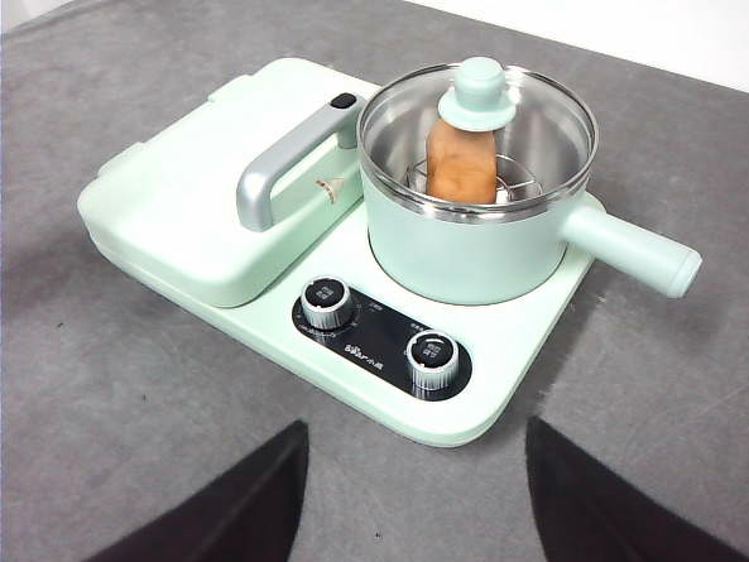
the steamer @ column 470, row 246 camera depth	0.352 metres.
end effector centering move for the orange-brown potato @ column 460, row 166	Right: 0.030 metres / up: 0.020 metres.
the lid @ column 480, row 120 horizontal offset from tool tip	Right: 0.041 metres.
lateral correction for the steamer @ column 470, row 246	Right.
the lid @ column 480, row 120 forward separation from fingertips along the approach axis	0.265 metres.
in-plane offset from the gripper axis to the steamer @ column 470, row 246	Right: 0.034 metres / down: 0.024 metres.
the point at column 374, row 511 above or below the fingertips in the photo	Below.
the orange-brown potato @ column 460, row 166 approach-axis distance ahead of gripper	0.272 metres.
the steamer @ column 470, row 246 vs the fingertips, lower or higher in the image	Higher.
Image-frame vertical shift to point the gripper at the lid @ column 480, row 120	Up.
